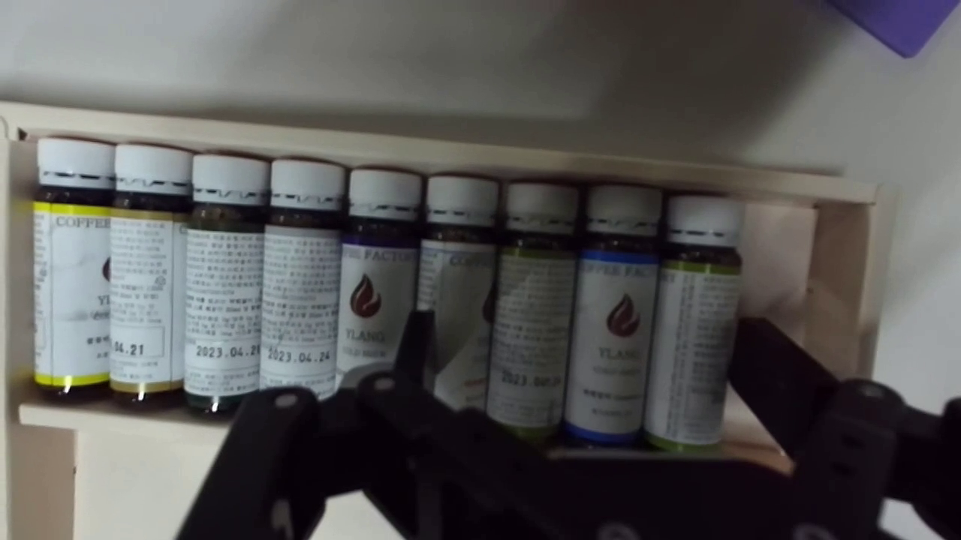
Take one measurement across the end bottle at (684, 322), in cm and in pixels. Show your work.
Physical span ~ 2.2 cm
Endpoints: (655, 320), (736, 328)
Span in pixels = sqrt((736 - 655)**2 + (328 - 320)**2) = 81 px
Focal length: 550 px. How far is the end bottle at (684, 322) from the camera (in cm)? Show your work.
Distance from the camera = focal length * physical span / span in pixels = 550 * 2.2 / 81 = 14.9 cm
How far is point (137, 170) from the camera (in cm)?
16.2
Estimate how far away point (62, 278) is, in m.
0.165
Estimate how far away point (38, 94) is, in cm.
18.6
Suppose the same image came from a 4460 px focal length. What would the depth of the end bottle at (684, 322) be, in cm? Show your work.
Distance from the camera = focal length * physical span / span in pixels = 4460 * 2.2 / 81 = 121.1 cm
